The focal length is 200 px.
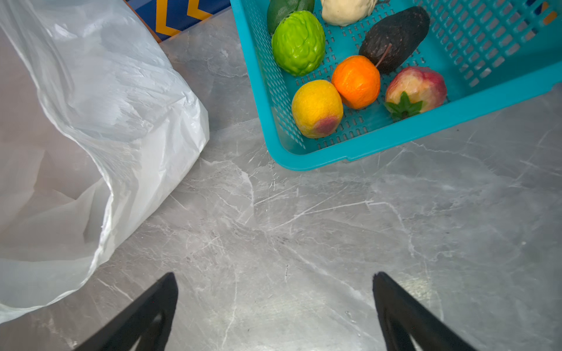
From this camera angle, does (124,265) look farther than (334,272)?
Yes

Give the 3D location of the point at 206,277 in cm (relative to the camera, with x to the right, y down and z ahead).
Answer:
(-9.8, 13.9, 27.9)

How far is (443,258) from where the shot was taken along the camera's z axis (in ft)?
0.695

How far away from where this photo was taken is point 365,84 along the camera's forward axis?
0.221 meters

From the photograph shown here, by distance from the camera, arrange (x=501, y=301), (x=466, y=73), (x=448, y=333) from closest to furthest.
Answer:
(x=448, y=333)
(x=501, y=301)
(x=466, y=73)

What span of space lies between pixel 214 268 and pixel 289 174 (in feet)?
0.534

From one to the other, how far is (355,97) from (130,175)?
26.7cm

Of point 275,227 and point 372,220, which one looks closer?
point 372,220

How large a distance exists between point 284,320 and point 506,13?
37.7 centimetres

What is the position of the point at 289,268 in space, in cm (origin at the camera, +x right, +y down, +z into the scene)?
(1.8, 11.5, 25.2)

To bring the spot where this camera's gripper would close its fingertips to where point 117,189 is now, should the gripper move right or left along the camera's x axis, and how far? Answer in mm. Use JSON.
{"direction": "left", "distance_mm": 162}

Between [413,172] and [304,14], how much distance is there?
233mm

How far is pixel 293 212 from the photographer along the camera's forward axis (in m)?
0.267

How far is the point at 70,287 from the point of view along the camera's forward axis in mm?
198

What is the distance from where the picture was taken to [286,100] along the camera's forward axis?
0.270 meters

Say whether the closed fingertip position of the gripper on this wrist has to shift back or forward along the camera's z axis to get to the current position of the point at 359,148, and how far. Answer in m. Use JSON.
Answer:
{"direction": "forward", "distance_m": 0.063}

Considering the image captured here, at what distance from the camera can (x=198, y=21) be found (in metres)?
0.446

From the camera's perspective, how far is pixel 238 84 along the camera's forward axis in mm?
344

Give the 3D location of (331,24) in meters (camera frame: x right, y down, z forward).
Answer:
(0.086, -0.211, 0.301)

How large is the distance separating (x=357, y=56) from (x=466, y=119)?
13.1 centimetres

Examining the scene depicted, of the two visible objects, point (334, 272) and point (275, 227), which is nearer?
point (334, 272)

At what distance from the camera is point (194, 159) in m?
0.276

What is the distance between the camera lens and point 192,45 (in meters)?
0.401

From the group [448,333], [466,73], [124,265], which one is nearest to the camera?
[448,333]

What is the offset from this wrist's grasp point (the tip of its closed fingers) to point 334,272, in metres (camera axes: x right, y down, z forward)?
(0.070, 0.062, 0.142)

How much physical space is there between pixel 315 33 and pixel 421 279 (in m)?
0.301

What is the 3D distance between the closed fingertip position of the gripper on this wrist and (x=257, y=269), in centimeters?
18.3
